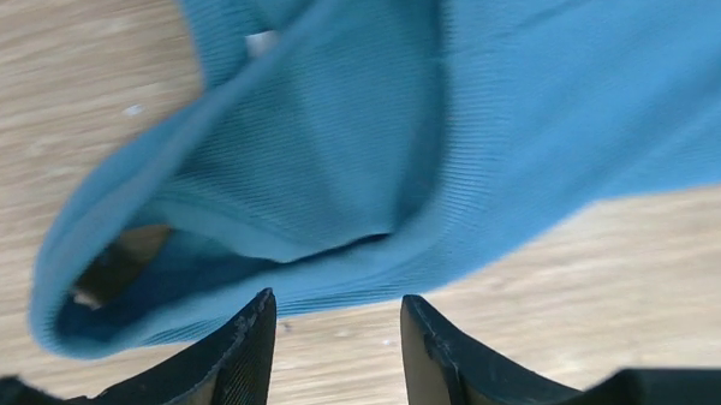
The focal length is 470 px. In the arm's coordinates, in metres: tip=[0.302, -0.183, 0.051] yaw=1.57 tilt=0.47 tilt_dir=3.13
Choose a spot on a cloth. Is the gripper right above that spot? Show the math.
Cloth: at (442, 101)
Spot straight below the gripper: (341, 262)
Gap right in the image: about 0.032 m
Gap up in the image: about 0.058 m
Image right, in the arm's axes = (cos(yaw), sin(yaw)) = (cos(1.57), sin(1.57)) = (0.001, 1.000)
Image up, in the arm's axes = (-sin(yaw), cos(yaw)) = (-1.000, 0.001)
Move = gap right * image right + gap up * image up = 0.032 * (0.001, 1.000) + 0.058 * (-1.000, 0.001) = (-0.058, 0.032) m
Target = tip + move = (0.302, -0.183) + (-0.058, 0.032) = (0.244, -0.151) m
Length of the move = sqrt((-0.058)^2 + 0.032^2) = 0.066 m
Lined up (within 0.02 m)? 0.066 >= 0.02, so no
